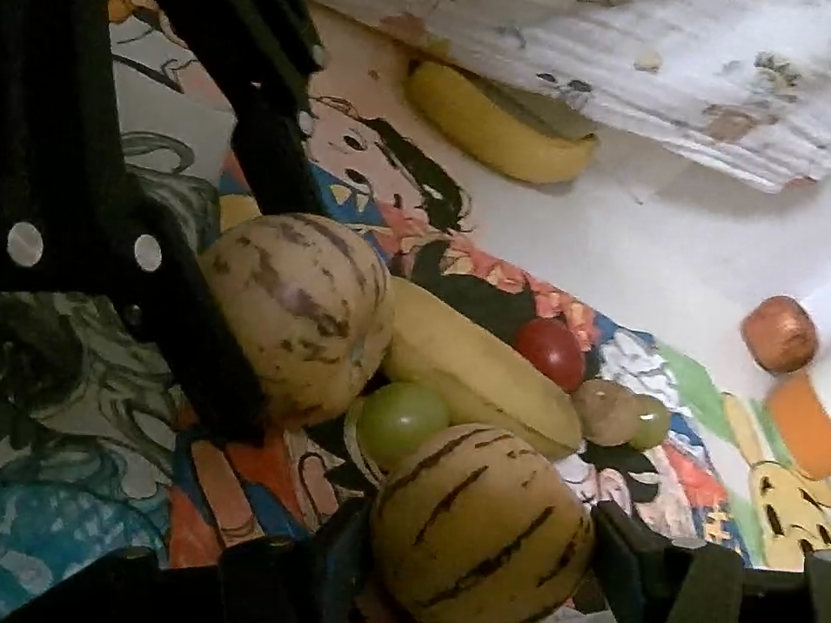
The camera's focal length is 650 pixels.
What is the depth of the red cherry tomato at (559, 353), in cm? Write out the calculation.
Actual size ≈ 3.1 cm
Opposite edges: (526, 324), (584, 376)
Apparent size = sqrt((584 - 526)^2 + (376 - 324)^2) = 78 px
Distance from the camera = focal length * actual size / apparent size = 650 * 3.1 / 78 = 25.8 cm
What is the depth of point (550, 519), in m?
0.13
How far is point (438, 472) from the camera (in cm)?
13.0
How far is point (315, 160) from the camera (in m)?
0.26
